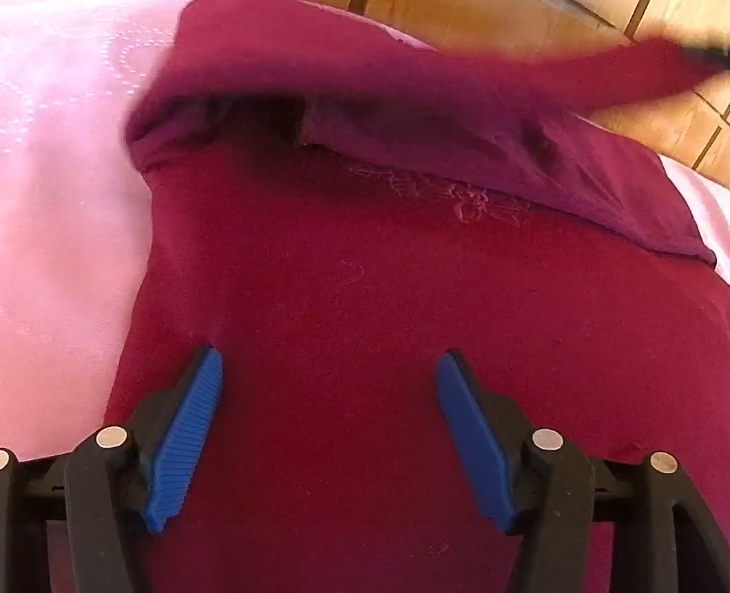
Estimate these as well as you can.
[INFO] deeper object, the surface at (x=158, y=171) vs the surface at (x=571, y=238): the surface at (x=571, y=238)
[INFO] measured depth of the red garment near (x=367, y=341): 14.7 cm
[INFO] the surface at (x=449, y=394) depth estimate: 11.8 cm
